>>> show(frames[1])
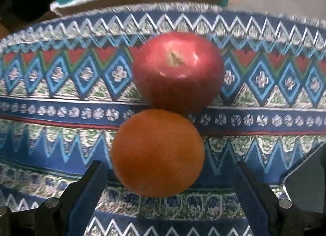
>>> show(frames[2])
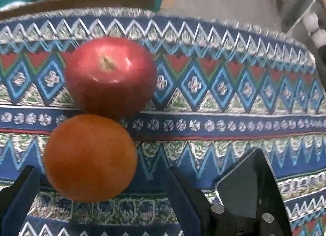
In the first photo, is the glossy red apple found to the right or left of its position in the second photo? Right.
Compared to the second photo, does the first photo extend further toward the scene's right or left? Left.
